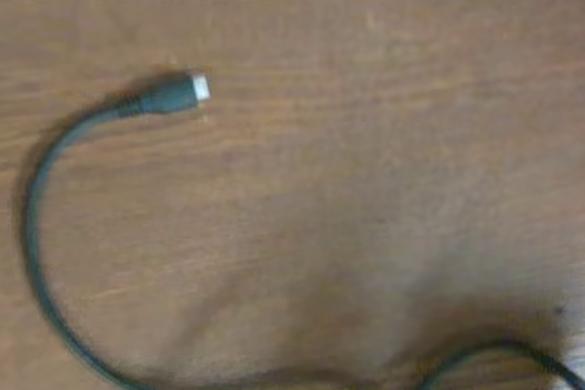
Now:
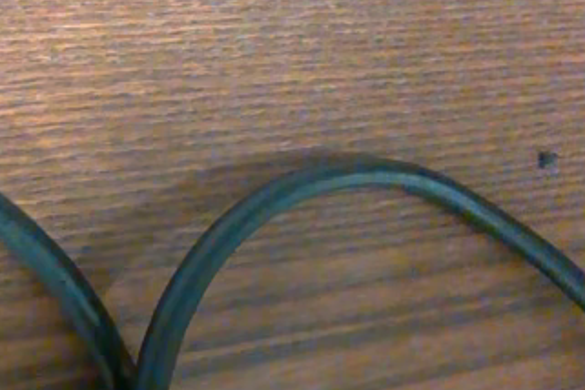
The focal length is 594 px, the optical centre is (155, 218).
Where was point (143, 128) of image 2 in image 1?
[405, 311]
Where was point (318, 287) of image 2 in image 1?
[468, 367]
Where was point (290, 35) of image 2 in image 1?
[459, 268]
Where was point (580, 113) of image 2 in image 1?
out of view
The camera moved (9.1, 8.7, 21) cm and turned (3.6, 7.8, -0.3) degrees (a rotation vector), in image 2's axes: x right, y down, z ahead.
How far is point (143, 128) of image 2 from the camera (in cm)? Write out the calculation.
In image 1: (405, 311)
Lens distortion: small
With the camera's turn undone = (405, 311) rotated by (-3.6, -7.8, 0.3) degrees = (316, 346)
Shift in y = 346 - 128 = 218 px
Pixels from centre = 346 - 218 = 128 px
Depth = (focal length * move down - pixels from centre * move ahead) / shift = (594 * 8.7 - 128 * 21) / 218 = (5167.8 - 2688) / 218 = 2479.8 / 218 = 11.4 cm
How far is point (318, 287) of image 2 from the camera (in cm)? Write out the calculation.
In image 1: (468, 367)
Lens distortion: small
With the camera's turn undone = (468, 367) rotated by (-3.6, -7.8, 0.3) degrees = (375, 399)
Shift in y = 399 - 287 = 112 px
Pixels from centre = 399 - 218 = 181 px
Depth = (focal length * move down - pixels from centre * move ahead) / shift = (594 * 8.7 - 181 * 21) / 112 = (5167.8 - 3801) / 112 = 1366.8 / 112 = 12.2 cm
